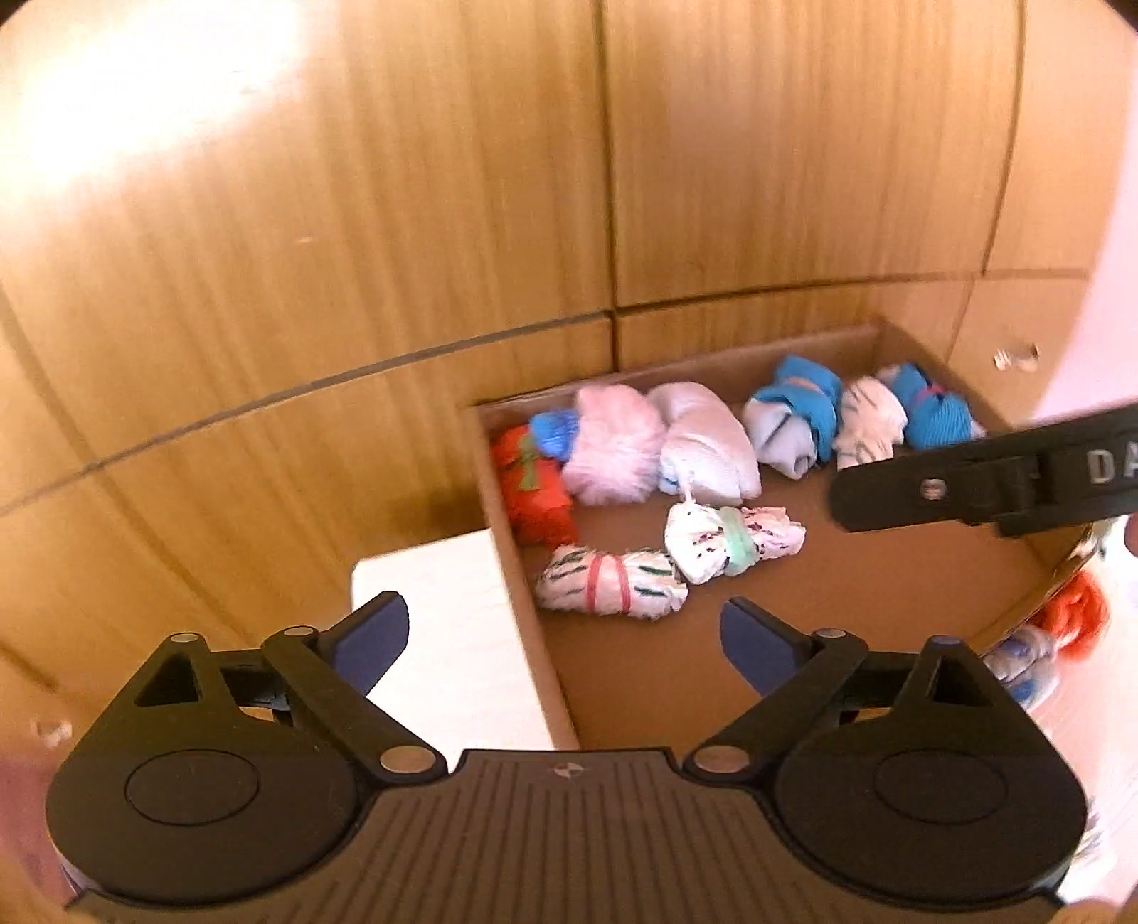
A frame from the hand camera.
**Question:** How far away from the viewer does the fuzzy pink pompom sit, in cm? Leave out the unit.
**Answer:** 26.9

**Question:** What size is the fuzzy pink pompom along its longest edge, in cm? Leave out the unit.
**Answer:** 6.4

**Question:** Determine whether the fuzzy pink pompom is narrower than 6.1 cm.
**Answer:** yep

**Question:** Tell me the distance from the camera to the metal handle near (1009, 360). (Unit: cm) Leave out the unit.
**Answer:** 43.1

